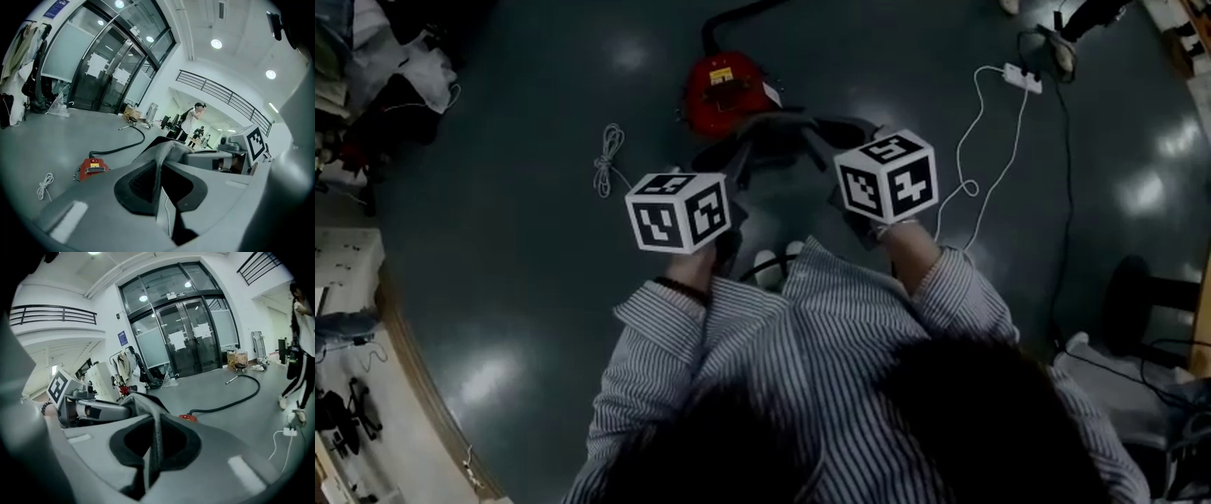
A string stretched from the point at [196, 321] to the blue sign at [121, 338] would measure 8.2ft.
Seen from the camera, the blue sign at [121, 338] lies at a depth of 7.1ft.
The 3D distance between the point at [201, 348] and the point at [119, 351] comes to 8.8ft.
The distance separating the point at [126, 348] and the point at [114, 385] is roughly 4.3ft.
